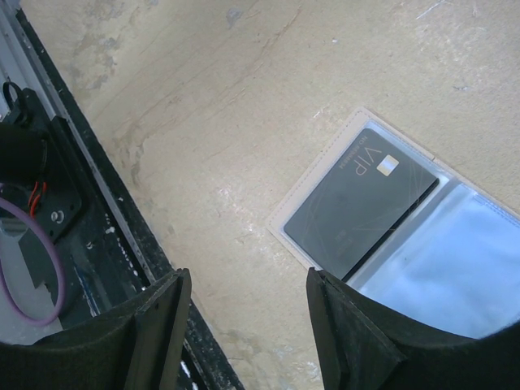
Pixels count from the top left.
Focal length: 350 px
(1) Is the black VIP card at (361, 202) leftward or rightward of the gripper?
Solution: right
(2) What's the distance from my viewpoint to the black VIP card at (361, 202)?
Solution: 0.214 metres
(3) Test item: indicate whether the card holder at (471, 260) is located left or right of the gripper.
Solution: right
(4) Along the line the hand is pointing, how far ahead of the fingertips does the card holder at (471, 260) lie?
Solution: 0.023 metres
